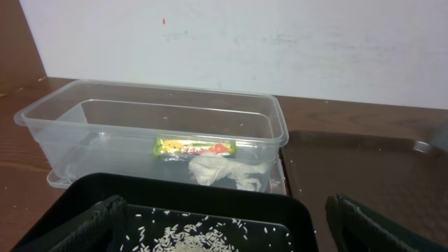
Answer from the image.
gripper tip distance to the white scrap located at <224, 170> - 21.3 cm
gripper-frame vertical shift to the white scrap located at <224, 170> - down by 11.6 cm
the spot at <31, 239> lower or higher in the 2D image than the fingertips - lower
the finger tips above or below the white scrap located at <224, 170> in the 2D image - below
